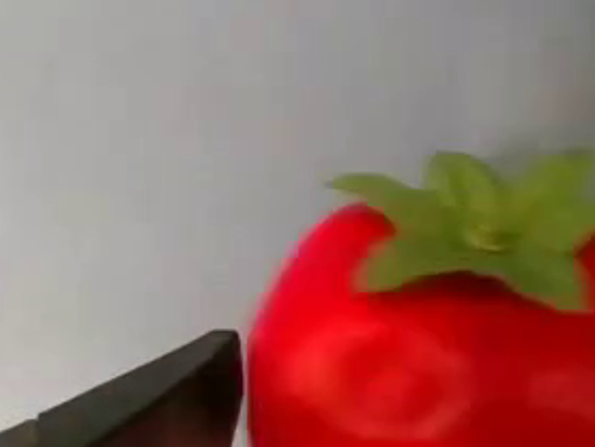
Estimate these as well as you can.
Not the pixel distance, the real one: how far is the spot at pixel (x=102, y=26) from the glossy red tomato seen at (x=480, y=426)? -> 10.5 cm
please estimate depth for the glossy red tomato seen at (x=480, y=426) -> 8.5 cm
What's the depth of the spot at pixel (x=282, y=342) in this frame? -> 10.1 cm
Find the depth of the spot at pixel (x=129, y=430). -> 8.0 cm
